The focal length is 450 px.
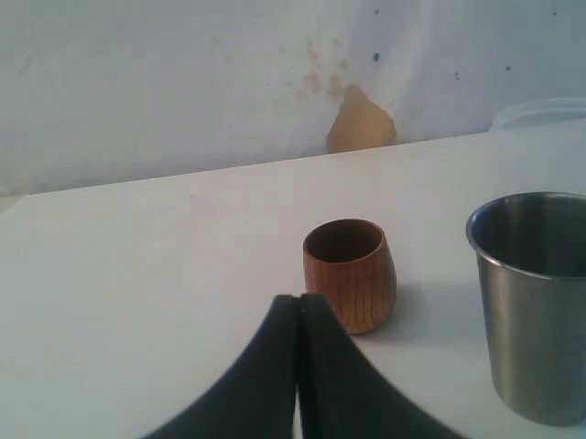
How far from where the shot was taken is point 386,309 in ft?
1.14

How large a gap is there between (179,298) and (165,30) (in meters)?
0.43

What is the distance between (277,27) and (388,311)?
462 mm

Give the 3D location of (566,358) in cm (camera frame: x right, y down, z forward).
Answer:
(13.8, 8.0, 22.9)

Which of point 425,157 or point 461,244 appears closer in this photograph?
point 461,244

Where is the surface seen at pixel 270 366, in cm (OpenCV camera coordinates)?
(-0.4, 3.0, 8.0)

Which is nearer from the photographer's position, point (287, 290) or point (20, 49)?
point (287, 290)

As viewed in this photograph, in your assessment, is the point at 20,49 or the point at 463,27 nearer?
the point at 463,27

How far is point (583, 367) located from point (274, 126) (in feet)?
1.84

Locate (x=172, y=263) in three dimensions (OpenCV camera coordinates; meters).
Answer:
(-0.134, 0.073, 0.508)

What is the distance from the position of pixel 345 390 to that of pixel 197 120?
0.70m

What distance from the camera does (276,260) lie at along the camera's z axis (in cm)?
47.6

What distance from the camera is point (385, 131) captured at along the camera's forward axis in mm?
701

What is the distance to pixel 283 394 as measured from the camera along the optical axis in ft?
0.24

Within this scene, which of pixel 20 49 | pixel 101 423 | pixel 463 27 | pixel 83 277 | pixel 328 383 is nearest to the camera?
pixel 328 383

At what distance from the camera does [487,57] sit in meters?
0.63

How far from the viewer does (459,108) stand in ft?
2.20

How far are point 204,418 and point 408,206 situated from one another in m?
0.48

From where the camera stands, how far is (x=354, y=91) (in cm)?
68.0

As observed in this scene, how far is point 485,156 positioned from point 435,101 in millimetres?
121

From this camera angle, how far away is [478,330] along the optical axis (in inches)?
13.29

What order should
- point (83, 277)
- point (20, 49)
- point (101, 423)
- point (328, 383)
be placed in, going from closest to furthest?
1. point (328, 383)
2. point (101, 423)
3. point (83, 277)
4. point (20, 49)

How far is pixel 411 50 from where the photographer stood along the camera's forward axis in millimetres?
643
